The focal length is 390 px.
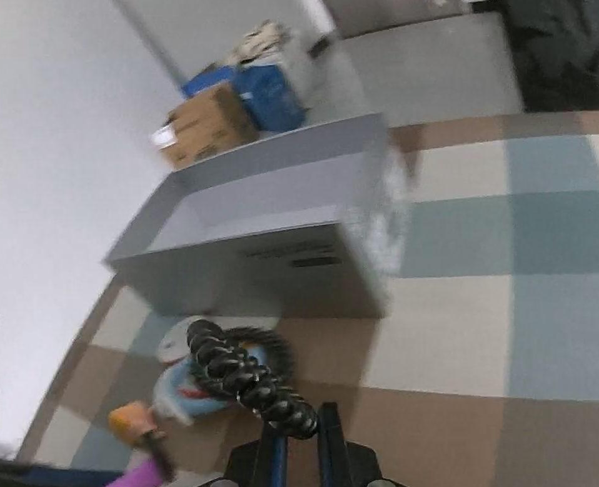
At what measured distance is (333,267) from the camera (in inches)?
6.63

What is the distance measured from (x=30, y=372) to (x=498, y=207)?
45.16 inches

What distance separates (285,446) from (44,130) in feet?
3.905

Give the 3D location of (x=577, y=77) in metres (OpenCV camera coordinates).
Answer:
(0.286, -0.193, 0.304)

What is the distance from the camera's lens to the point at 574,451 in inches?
3.82

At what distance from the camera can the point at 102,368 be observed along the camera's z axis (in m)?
0.267

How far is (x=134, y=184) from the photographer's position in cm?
118.8

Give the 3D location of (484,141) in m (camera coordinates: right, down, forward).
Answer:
(0.131, -0.078, 0.250)

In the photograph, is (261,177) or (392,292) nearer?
(392,292)

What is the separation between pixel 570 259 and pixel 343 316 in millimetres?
120

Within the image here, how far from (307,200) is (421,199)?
0.264 ft

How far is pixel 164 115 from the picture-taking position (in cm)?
128.4

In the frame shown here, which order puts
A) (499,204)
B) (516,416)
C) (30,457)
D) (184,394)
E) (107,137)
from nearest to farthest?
(516,416) < (184,394) < (499,204) < (30,457) < (107,137)

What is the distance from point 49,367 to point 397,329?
1100 millimetres

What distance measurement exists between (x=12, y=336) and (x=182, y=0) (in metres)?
1.434

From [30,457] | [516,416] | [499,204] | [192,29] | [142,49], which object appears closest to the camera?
[516,416]

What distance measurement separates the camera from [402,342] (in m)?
0.169

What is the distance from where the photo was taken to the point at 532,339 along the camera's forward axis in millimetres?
138

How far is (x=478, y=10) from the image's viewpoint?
6.011ft

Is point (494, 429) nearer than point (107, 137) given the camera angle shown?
Yes

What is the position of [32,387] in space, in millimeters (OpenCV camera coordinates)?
(-765, 368, 849)

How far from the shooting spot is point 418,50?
168.7cm

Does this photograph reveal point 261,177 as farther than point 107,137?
No
